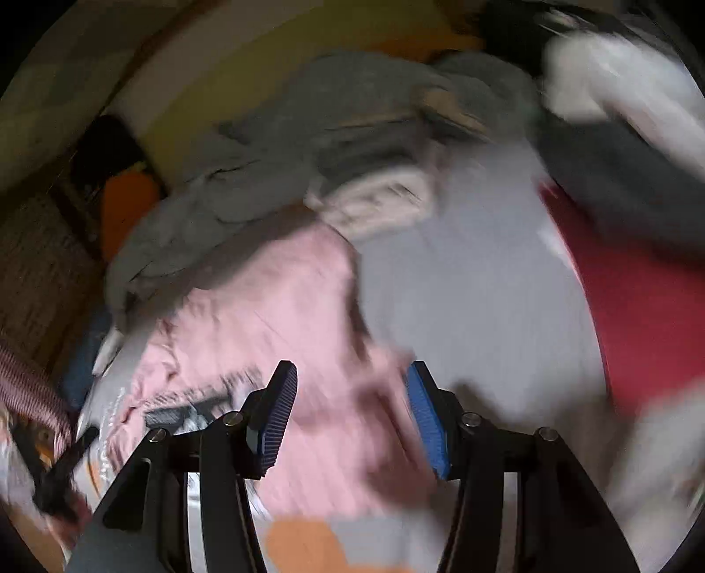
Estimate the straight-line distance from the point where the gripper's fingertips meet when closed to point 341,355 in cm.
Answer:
6.5

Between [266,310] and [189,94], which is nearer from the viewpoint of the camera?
[266,310]

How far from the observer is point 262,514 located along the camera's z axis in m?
0.152

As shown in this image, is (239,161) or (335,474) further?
(239,161)

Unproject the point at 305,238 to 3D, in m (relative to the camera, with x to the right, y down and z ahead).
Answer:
(-0.058, -0.072, 0.324)

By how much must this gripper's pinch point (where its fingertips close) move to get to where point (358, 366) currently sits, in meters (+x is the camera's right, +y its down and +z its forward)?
(0.003, 0.010, 0.053)

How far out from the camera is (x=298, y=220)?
461 millimetres

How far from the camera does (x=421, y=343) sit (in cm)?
18.9

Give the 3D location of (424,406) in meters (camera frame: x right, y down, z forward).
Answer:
(0.026, 0.039, 0.090)

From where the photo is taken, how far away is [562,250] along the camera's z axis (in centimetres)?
16.2

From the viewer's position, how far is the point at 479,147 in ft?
1.053

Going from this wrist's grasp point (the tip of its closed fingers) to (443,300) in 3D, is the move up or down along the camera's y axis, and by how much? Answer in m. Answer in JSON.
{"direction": "up", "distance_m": 0.034}

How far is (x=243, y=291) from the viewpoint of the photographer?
372 millimetres

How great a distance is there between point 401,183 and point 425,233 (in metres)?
0.066

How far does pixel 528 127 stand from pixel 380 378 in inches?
17.60

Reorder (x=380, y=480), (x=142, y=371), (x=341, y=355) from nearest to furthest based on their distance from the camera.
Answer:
(x=380, y=480), (x=341, y=355), (x=142, y=371)

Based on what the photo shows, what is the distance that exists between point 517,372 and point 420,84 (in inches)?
18.90

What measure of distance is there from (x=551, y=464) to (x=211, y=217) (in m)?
0.756

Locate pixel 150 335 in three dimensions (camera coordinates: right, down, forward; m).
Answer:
(-0.457, 0.086, 0.486)

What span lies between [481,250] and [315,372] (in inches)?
6.59

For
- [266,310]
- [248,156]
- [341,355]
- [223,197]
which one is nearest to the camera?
[341,355]

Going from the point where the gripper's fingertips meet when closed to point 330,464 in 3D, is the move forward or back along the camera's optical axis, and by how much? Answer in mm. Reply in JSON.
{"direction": "forward", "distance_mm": 23}

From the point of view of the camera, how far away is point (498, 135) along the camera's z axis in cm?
32.7

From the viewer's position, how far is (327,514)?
5.43 inches

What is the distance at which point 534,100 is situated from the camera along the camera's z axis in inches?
11.41

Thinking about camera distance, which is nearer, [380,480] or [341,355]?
[380,480]

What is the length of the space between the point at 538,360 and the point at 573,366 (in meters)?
0.025
